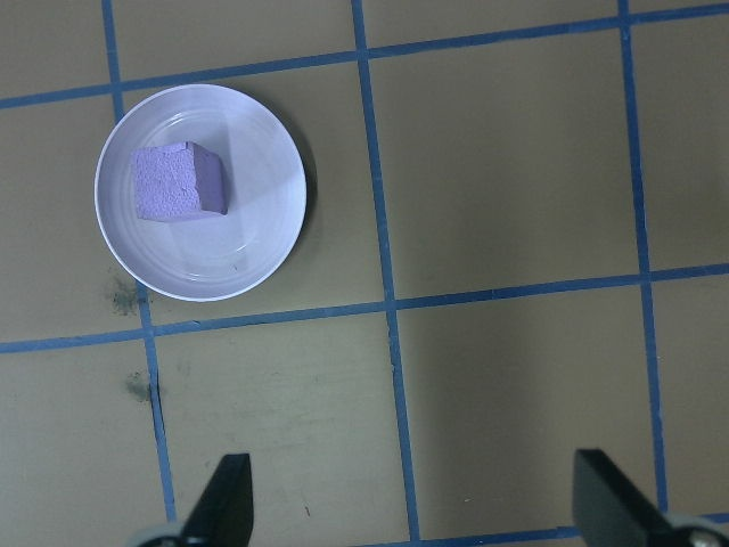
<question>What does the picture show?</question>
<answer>It shows a gripper's view of a purple block on a pale plate, resting on a tan surface with blue grid lines.</answer>
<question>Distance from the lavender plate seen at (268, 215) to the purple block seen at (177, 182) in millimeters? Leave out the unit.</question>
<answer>91</answer>
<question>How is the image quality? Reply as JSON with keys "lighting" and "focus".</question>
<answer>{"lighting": "fairly even, with soft shadows", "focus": "mostly sharp, with the gripper blurry"}</answer>
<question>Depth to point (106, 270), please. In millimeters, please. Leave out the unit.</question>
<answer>520</answer>
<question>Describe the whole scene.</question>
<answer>A round, pale plate holding a purple block sits on a tan surface marked with a grid of blue lines. Dark gripper fingers show at the bottom edge, and there are a few dark smudges on the surface near the left side.</answer>
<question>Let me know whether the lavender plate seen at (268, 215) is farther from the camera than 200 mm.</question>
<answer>yes</answer>
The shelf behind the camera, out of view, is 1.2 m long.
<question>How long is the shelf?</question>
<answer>1.2 m long</answer>
